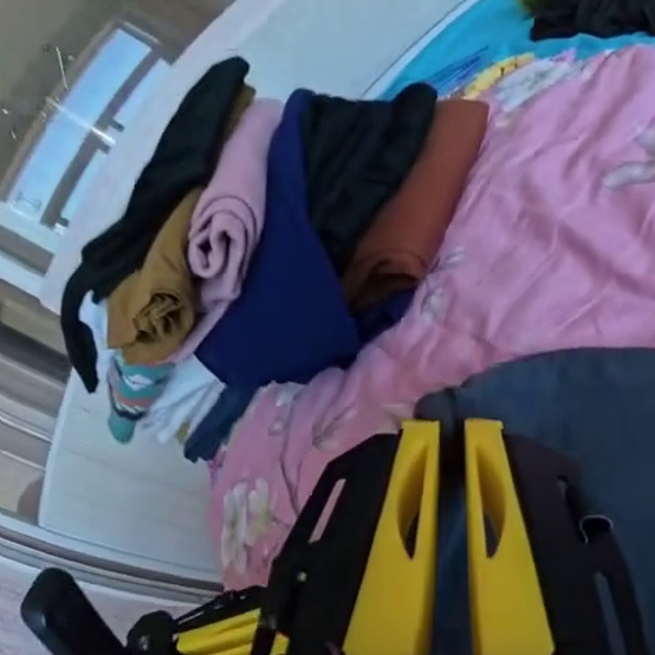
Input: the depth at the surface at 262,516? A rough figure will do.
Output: Around 433 mm
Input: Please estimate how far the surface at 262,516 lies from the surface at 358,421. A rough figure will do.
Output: Around 189 mm
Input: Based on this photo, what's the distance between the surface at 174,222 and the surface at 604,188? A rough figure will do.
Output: Around 382 mm
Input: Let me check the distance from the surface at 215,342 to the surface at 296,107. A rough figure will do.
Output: Around 280 mm
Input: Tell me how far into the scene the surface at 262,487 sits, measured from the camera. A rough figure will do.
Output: Around 461 mm
